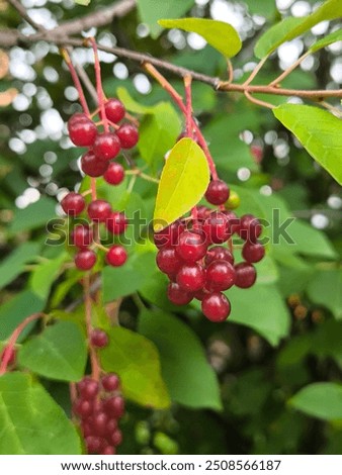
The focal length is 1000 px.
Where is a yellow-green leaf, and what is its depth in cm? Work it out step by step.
Position in the image: (181, 183)
Edge pixels: (160, 229), (195, 143)
Apparent size = √((195 − 160)² + (229 − 143)²) = 93 px
Actual size ≈ 2.6 cm
Distance from the camera = focal length × actual size ÷ apparent size = 1000 × 2.6 ÷ 93 = 28.0 cm
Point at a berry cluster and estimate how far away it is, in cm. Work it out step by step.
Position in the image: (208, 254)
Edge pixels: (188, 302), (227, 185)
Apparent size = √((227 − 188)² + (302 − 185)²) = 123 px
Actual size ≈ 3.7 cm
Distance from the camera = focal length × actual size ÷ apparent size = 1000 × 3.7 ÷ 123 = 30.1 cm
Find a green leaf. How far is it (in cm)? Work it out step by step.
Position in the image: (181, 361)
Edge pixels: (149, 310), (210, 408)
Apparent size = √((210 − 149)² + (408 − 310)²) = 115 px
Actual size ≈ 4.9 cm
Distance from the camera = focal length × actual size ÷ apparent size = 1000 × 4.9 ÷ 115 = 42.6 cm
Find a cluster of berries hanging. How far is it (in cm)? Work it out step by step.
Position in the image: (97, 169)
Edge pixels: (91, 268), (107, 100)
Apparent size = √((107 − 91)² + (268 − 100)²) = 169 px
Actual size ≈ 5.7 cm
Distance from the camera = focal length × actual size ÷ apparent size = 1000 × 5.7 ÷ 169 = 33.7 cm
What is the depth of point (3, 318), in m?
0.444
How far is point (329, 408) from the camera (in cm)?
47.7
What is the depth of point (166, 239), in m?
0.303
